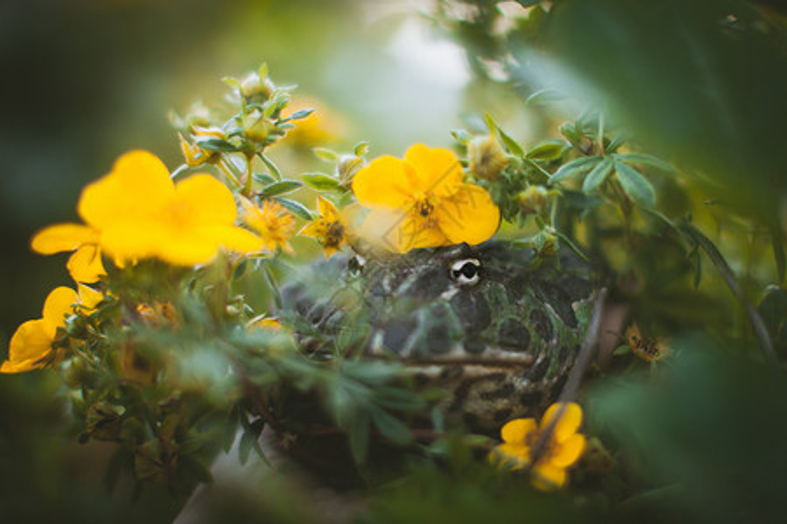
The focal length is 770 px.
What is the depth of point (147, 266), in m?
0.132
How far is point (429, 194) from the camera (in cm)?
15.7
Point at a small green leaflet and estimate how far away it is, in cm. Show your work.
Position in the image: (574, 168)
Edge pixels: (550, 179), (600, 158)
Apparent size = √((600 - 550)² + (179 - 158)²) = 54 px
True size ≈ 1.1 cm
Depth = focal length · true size / apparent size = 770 · 1.1 / 54 = 15.7 cm
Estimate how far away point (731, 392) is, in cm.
12.5
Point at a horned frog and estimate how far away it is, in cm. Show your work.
Position in the image: (459, 322)
Edge pixels: (284, 290), (581, 343)
Apparent size = √((581 - 284)² + (343 - 290)²) = 302 px
True size ≈ 6.1 cm
Depth = focal length · true size / apparent size = 770 · 6.1 / 302 = 15.6 cm
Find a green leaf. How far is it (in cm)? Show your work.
Position in the image: (644, 161)
Edge pixels: (614, 156), (674, 168)
Apparent size = √((674 - 614)² + (168 - 156)²) = 61 px
True size ≈ 1.2 cm
Depth = focal length · true size / apparent size = 770 · 1.2 / 61 = 15.1 cm
